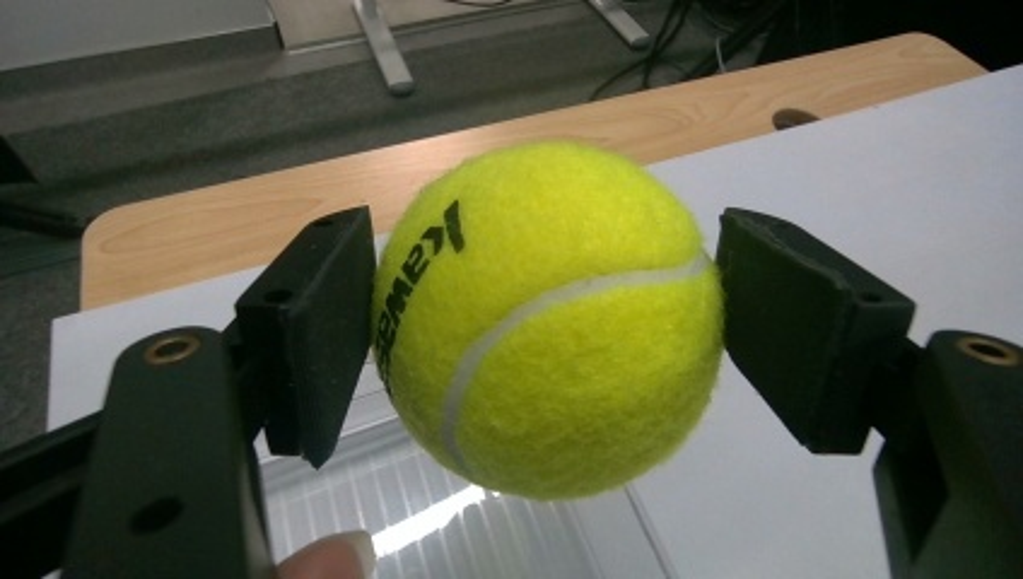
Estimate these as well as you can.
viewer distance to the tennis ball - 66 millimetres
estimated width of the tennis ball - 54 millimetres
